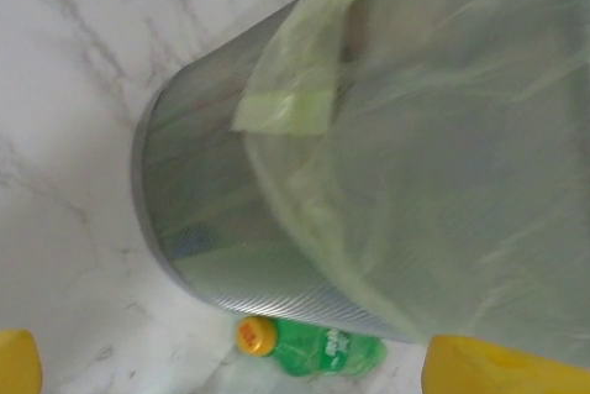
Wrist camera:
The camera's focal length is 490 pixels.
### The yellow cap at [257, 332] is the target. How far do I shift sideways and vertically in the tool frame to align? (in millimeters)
Right 19 millimeters; down 192 millimeters.

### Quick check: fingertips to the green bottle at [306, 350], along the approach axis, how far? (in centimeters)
Around 21.4 centimeters.

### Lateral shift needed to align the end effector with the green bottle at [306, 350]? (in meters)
Right 0.060 meters.

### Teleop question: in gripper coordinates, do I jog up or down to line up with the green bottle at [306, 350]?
Down.

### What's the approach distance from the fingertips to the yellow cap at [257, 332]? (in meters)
Around 0.205 meters.

